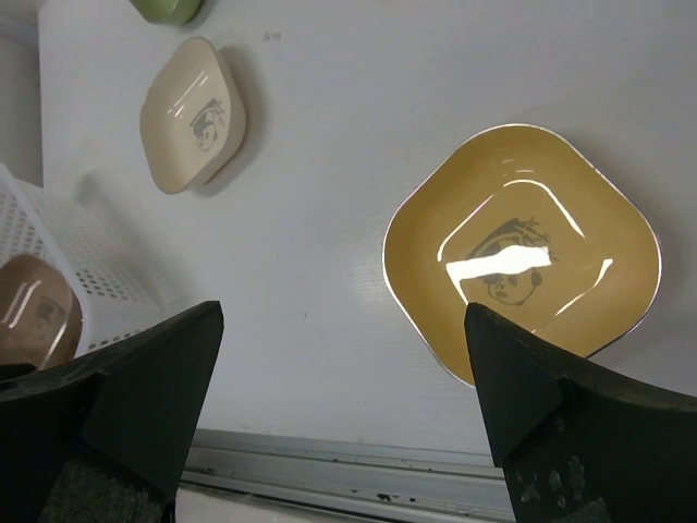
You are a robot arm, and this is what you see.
> Of the spot at x=457, y=68 and the spot at x=511, y=371, which is a longer way from the camera?
the spot at x=457, y=68
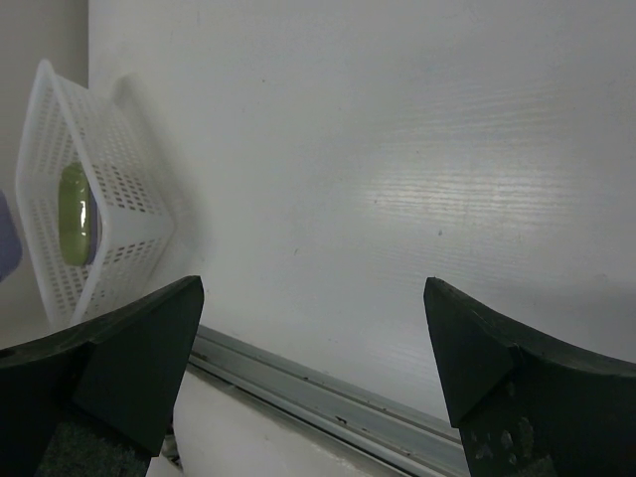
> Of the spot at x=283, y=231 and the spot at x=543, y=373, which is a longer way from the camera?
the spot at x=283, y=231
